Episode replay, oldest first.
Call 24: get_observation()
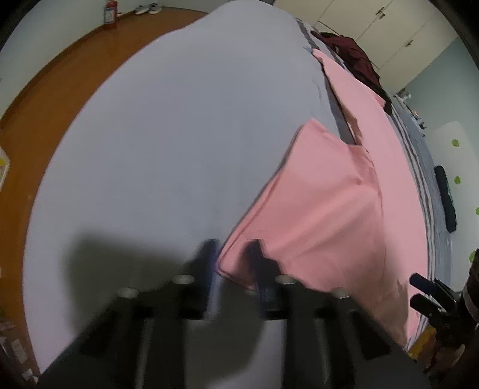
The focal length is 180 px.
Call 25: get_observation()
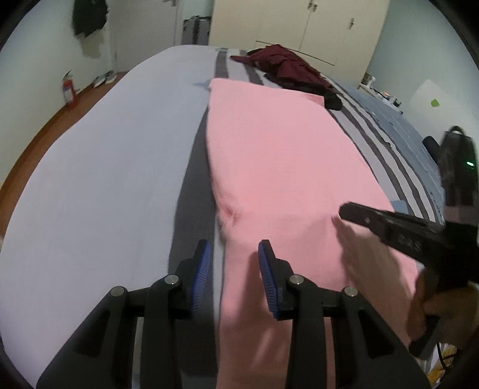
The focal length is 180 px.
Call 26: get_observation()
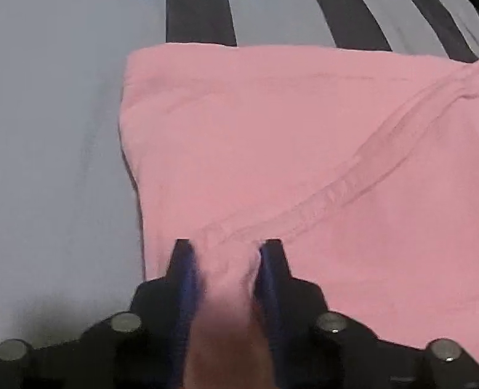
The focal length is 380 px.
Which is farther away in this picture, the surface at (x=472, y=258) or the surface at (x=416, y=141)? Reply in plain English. Depth comparison of the surface at (x=472, y=258) and the surface at (x=416, y=141): the farther is the surface at (x=416, y=141).
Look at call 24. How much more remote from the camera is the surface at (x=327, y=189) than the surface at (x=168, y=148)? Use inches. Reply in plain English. The depth of the surface at (x=327, y=189) exceeds that of the surface at (x=168, y=148) by 1.0 inches.
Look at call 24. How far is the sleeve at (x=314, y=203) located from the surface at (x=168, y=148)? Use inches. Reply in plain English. The 3D distance between the sleeve at (x=314, y=203) and the surface at (x=168, y=148) comes to 5.4 inches.
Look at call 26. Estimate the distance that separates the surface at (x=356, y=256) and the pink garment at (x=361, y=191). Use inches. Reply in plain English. The actual distance between the surface at (x=356, y=256) and the pink garment at (x=361, y=191) is close to 1.1 inches.
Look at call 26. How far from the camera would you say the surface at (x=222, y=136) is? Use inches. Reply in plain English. The camera sees the surface at (x=222, y=136) at a depth of 6.2 inches.
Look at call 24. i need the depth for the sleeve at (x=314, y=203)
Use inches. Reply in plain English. Along the camera's viewing axis, the sleeve at (x=314, y=203) is 6.2 inches out.
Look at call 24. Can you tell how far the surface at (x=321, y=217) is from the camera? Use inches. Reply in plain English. The depth of the surface at (x=321, y=217) is 6.0 inches.
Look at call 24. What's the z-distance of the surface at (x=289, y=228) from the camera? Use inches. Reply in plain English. The photo places the surface at (x=289, y=228) at a depth of 5.6 inches.
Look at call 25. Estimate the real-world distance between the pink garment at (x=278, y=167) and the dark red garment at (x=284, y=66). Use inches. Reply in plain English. In the real scene, the pink garment at (x=278, y=167) and the dark red garment at (x=284, y=66) are separated by 17.5 inches, point to point.
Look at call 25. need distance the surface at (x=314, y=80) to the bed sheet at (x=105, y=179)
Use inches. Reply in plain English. As the crow flies, the surface at (x=314, y=80) to the bed sheet at (x=105, y=179) is 24.8 inches.
